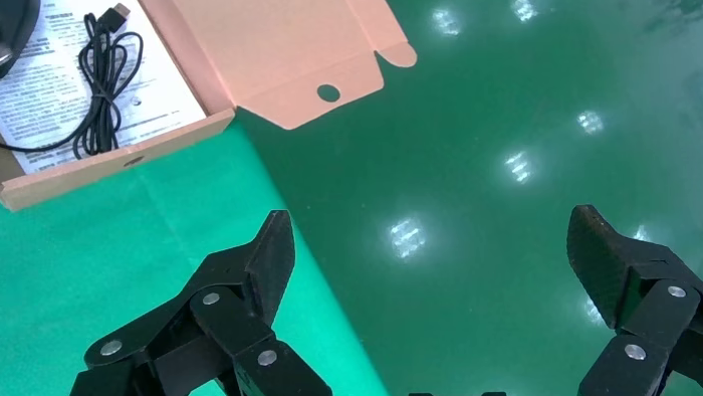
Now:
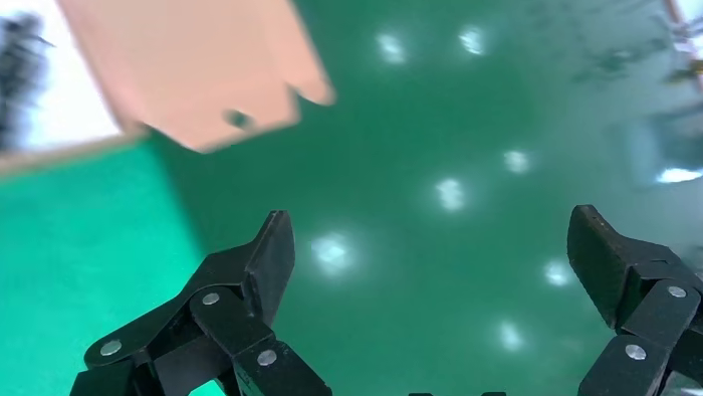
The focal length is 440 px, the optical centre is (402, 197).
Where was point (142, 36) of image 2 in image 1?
[219, 13]
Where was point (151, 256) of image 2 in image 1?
hidden
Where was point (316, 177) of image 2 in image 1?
[404, 149]
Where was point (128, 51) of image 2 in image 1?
[208, 30]
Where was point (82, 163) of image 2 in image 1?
[176, 152]
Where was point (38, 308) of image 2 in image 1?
[153, 302]
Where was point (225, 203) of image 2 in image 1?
[317, 183]
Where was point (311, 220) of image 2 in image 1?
[404, 195]
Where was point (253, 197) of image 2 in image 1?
[344, 175]
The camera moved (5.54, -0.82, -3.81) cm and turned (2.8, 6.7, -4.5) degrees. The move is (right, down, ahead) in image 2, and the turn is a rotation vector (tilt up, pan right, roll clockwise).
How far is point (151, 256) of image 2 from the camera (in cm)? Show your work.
In image 1: hidden, so can't triangulate
Estimated depth ≈ 43.5 cm
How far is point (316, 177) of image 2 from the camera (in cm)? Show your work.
In image 1: (404, 149)
Lens distortion: small
Without the rotation = (404, 149) rotated by (-2.8, -6.7, 4.5) degrees = (355, 169)
Parallax in x = 355 - 316 = 39 px
Pixels from centre = 355 - 402 = -47 px
Depth = (focal length * move right - pixels from centre * move ahead) / parallax = (440 * 5.54 - (-47) * (-3.81)) / 39 = (2437.6 - 179.07) / 39 = 2258.53 / 39 = 57.9 cm
